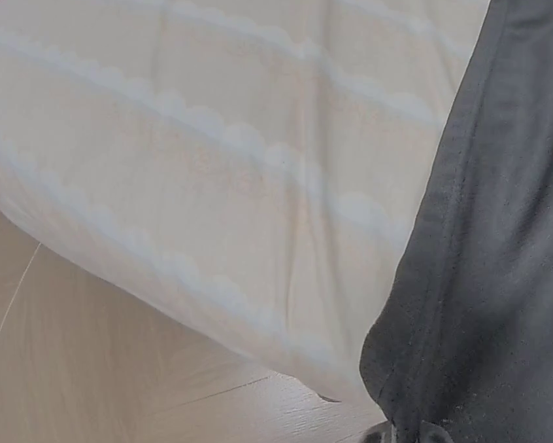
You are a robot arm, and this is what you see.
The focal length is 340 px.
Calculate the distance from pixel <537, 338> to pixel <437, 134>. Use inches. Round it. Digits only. 5
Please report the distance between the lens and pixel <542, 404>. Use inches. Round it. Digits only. 5
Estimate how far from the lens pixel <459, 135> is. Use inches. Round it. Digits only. 7
